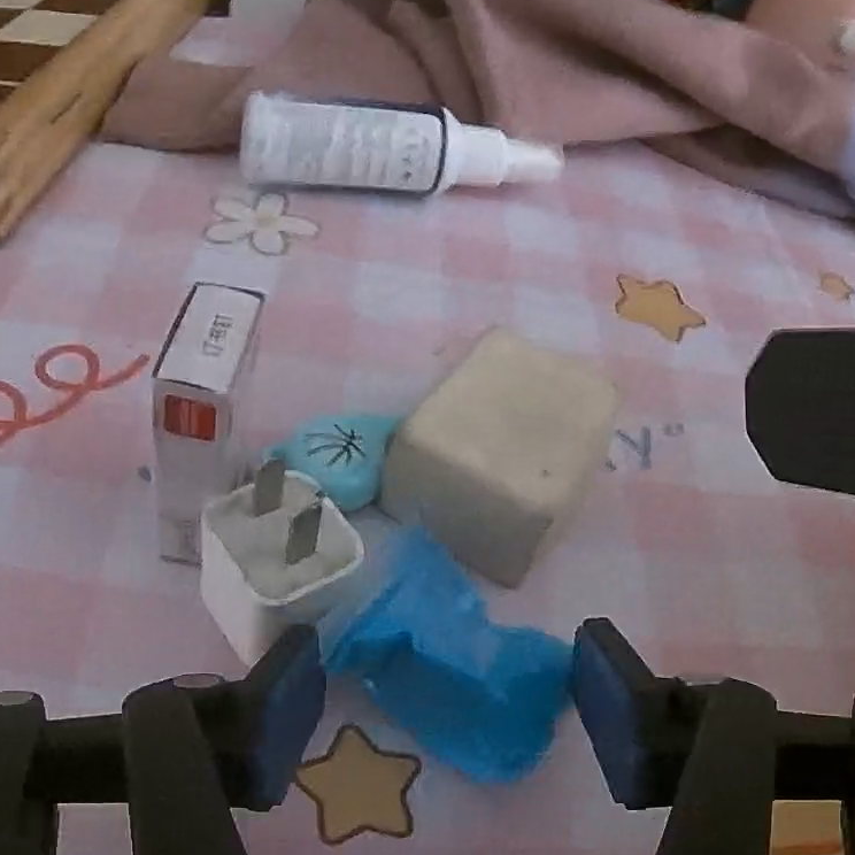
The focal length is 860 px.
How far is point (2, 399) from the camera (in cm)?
20.7
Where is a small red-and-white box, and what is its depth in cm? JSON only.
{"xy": [207, 418], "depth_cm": 15.7}
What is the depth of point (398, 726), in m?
0.176
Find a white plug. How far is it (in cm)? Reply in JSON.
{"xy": [278, 567], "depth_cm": 16.5}
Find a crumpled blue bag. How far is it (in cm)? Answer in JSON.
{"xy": [454, 684], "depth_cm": 15.6}
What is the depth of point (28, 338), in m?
0.223
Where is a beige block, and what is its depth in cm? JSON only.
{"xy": [503, 465], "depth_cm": 19.4}
